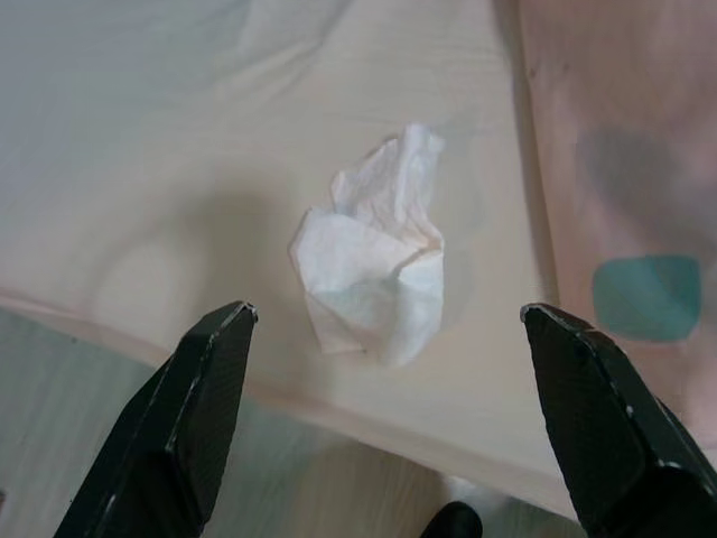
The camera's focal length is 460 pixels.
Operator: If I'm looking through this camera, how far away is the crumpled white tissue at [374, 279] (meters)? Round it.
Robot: around 0.26 meters
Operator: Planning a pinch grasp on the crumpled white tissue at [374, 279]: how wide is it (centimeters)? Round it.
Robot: around 9 centimeters
